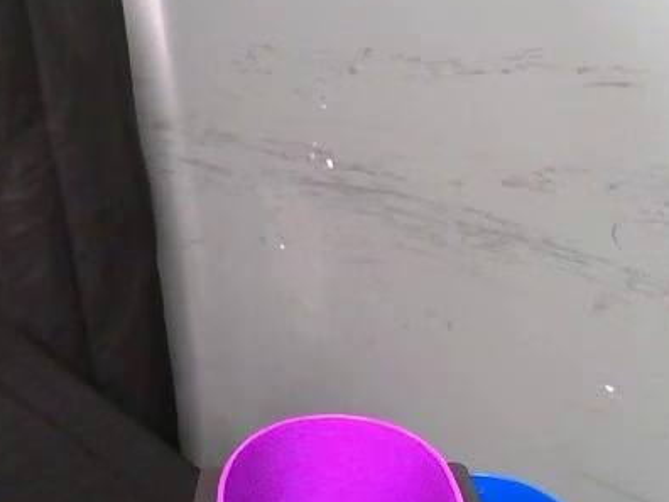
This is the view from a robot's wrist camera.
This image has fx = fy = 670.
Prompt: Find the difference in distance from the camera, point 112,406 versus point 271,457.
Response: 43.6 centimetres.

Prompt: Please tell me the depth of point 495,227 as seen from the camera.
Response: 58.4 centimetres.

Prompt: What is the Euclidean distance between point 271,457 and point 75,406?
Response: 49.9 centimetres.

